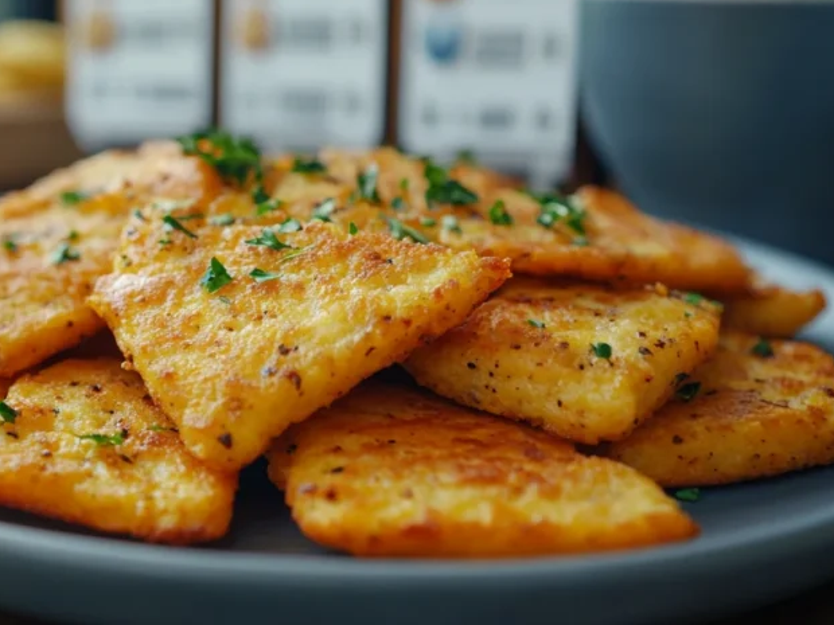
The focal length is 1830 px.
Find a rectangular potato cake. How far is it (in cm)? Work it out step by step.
Location: (459, 485)
Edges: (269, 460), (696, 526)
Apparent size = √((696 - 269)² + (526 - 460)²) = 432 px
Physical size ≈ 8.0 cm
Depth = focal length · physical size / apparent size = 1830 · 8.0 / 432 = 33.9 cm
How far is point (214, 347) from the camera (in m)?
0.36
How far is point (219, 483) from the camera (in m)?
0.35
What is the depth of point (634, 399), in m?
0.36
